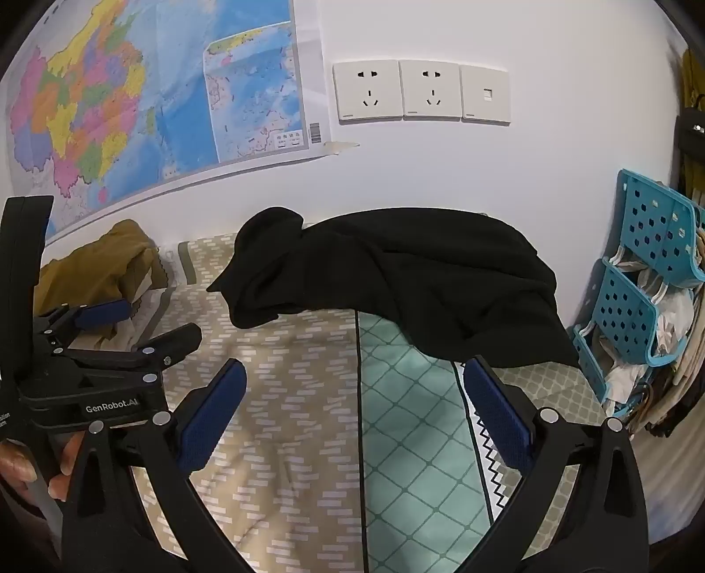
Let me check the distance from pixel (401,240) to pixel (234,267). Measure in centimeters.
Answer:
Around 18.1 centimeters.
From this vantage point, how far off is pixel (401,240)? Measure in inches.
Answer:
11.2 inches from the camera.
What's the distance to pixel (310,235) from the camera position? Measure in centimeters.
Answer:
The depth is 28.7 centimeters.
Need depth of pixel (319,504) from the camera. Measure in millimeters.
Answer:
The depth is 134 millimeters.
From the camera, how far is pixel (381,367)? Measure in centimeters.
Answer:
Somewhere near 22.0 centimeters.
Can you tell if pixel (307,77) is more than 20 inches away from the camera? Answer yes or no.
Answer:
No
